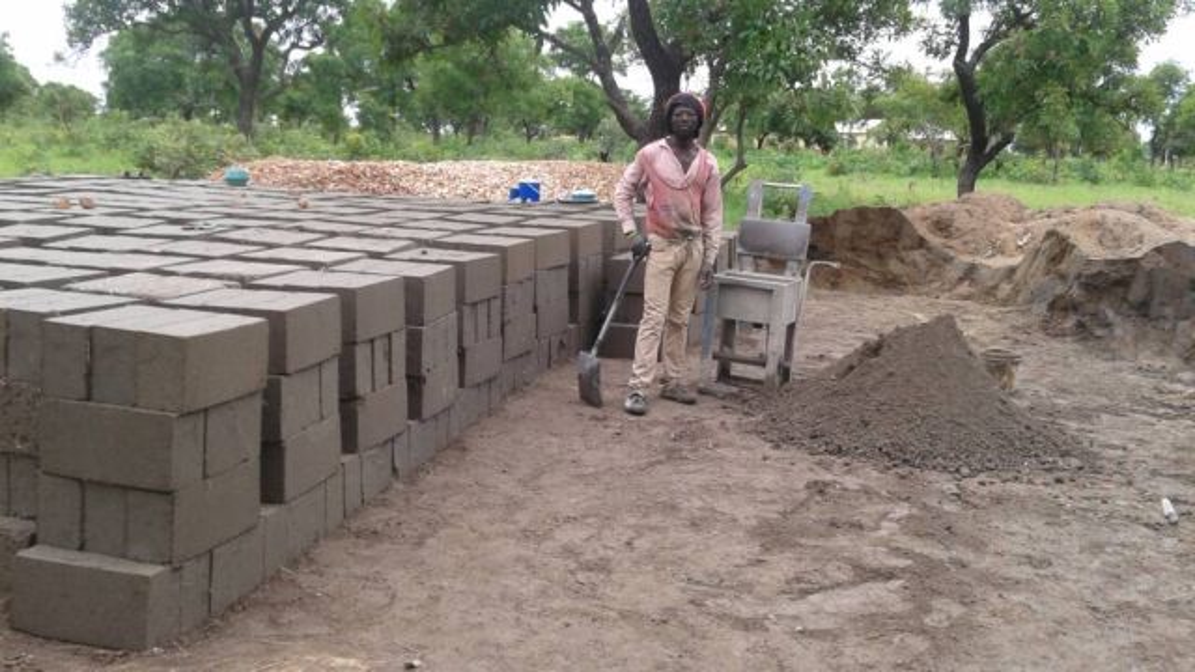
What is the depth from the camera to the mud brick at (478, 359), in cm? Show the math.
Edge pixels: (500, 338), (463, 387)
Physical span across the view ~ 35.2 cm
Apparent span = sqrt((500 - 463)**2 + (387 - 338)**2) = 61 px
Focal length ~ 1140 px
Depth = focal length * physical span / apparent span = 1140 * 35.2 / 61 = 657.8 cm
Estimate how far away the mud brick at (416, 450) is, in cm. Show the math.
Edge pixels: (436, 415), (397, 473)
Physical span across the view ~ 34.5 cm
Apparent span = sqrt((436 - 397)**2 + (473 - 415)**2) = 70 px
Depth = focal length * physical span / apparent span = 1140 * 34.5 / 70 = 561.9 cm
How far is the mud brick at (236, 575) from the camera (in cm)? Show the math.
Edge pixels: (259, 524), (212, 615)
Physical span across the view ~ 35.6 cm
Apparent span = sqrt((259 - 212)**2 + (615 - 524)**2) = 102 px
Depth = focal length * physical span / apparent span = 1140 * 35.6 / 102 = 397.9 cm
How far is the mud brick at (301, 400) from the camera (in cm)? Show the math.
Edge pixels: (336, 359), (264, 440)
Physical span across the view ~ 40.3 cm
Apparent span = sqrt((336 - 264)**2 + (440 - 359)**2) = 108 px
Depth = focal length * physical span / apparent span = 1140 * 40.3 / 108 = 425.4 cm
